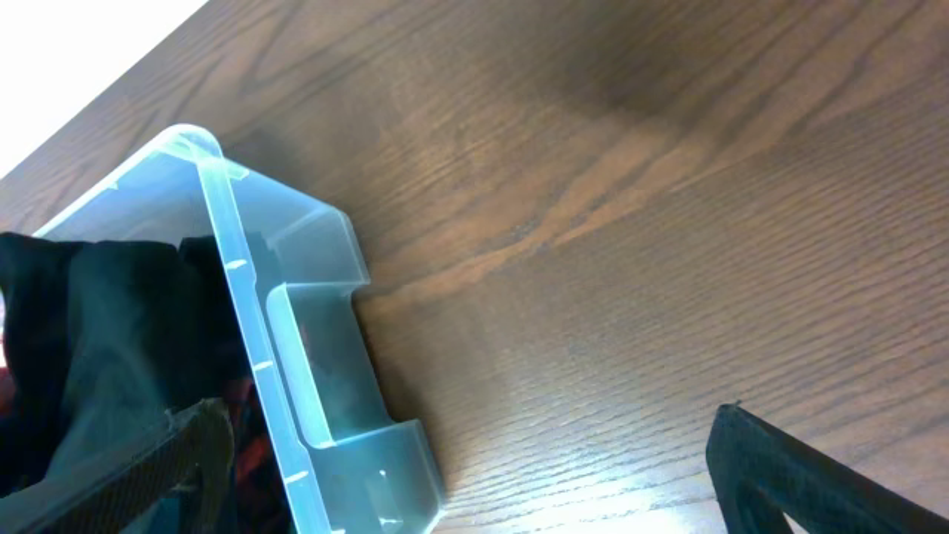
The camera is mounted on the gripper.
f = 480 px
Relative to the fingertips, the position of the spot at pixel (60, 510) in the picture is lower.
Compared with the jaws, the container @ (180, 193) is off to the left.
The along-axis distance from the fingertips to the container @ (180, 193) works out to 20 cm.
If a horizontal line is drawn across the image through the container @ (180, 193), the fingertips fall below it.
